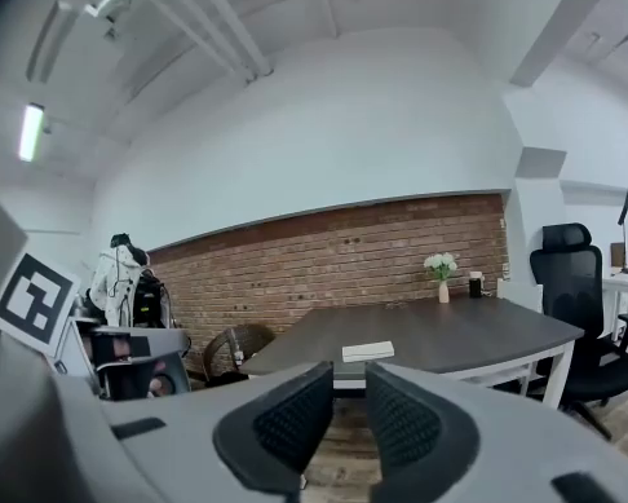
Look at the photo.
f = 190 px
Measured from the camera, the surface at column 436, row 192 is 101.4 cm away.
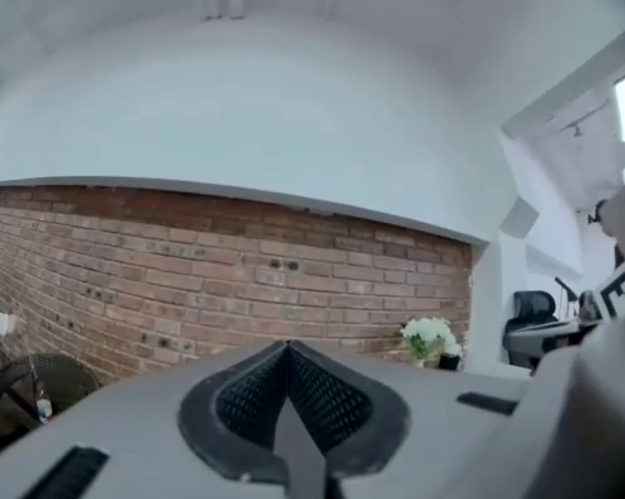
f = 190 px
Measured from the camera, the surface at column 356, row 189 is 69.2 cm away.
